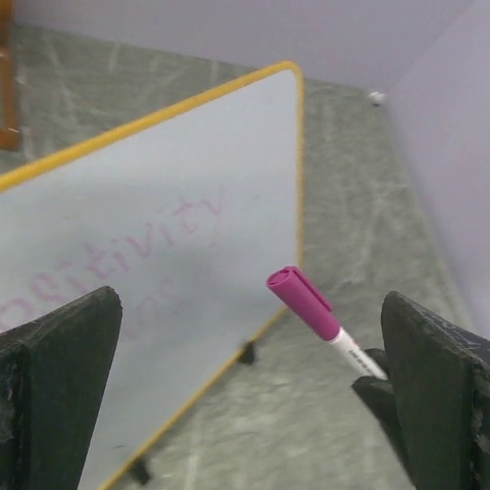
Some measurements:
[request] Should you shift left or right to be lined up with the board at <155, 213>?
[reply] Left.
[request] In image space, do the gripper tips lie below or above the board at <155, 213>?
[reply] Below.
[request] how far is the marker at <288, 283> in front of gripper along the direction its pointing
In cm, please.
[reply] Roughly 2.1cm.
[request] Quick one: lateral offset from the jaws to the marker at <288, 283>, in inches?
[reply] 0.6in to the right.
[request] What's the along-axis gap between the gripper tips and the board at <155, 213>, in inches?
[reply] Roughly 5.1in.
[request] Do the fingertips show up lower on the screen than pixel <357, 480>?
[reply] No.
